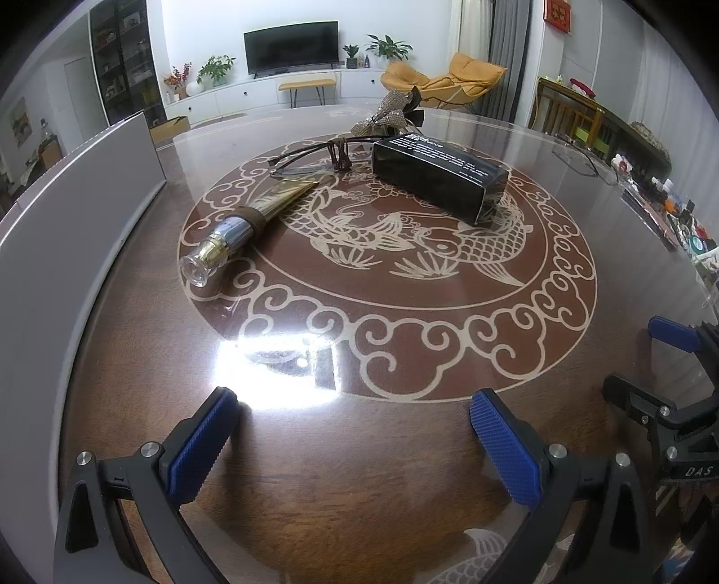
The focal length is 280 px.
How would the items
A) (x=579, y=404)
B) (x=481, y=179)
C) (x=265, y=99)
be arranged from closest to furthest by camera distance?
(x=579, y=404) → (x=481, y=179) → (x=265, y=99)

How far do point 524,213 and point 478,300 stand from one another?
0.452 feet

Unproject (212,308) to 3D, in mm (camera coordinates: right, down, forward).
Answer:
(-84, -3, 152)

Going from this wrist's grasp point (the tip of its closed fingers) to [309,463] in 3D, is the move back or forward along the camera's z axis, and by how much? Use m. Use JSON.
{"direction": "back", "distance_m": 0.025}

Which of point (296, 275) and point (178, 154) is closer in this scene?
point (296, 275)

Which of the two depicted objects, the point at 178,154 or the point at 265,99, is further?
the point at 265,99

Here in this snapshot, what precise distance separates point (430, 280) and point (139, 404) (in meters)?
0.187

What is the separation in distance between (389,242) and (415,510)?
6.23 inches

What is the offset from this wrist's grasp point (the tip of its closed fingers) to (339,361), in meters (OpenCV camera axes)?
(-0.006, -0.011, 0.003)

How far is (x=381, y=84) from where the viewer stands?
1980 mm

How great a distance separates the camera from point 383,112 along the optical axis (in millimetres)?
228

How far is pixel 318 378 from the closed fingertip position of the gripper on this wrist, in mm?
16

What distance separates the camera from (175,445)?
0.068 meters

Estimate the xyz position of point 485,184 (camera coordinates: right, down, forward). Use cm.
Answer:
(9.7, -9.4, 16.9)

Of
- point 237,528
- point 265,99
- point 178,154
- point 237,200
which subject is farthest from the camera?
point 265,99

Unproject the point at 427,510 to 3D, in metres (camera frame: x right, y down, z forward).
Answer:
(0.032, 0.083, 0.092)

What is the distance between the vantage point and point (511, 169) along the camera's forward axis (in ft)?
0.899

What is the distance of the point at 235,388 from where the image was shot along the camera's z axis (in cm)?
12.4

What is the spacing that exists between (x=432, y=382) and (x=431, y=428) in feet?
0.075

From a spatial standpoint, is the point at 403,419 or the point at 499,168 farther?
the point at 499,168

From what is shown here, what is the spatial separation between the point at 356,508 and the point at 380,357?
7.2 centimetres

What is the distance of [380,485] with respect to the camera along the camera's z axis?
0.100 m

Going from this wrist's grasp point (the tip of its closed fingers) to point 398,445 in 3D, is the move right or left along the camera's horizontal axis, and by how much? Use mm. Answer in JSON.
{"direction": "right", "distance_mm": 21}

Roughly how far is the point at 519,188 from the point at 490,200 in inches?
4.19

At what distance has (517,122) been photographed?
1.895 m

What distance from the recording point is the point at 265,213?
0.586 feet

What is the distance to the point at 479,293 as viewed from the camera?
0.158 metres
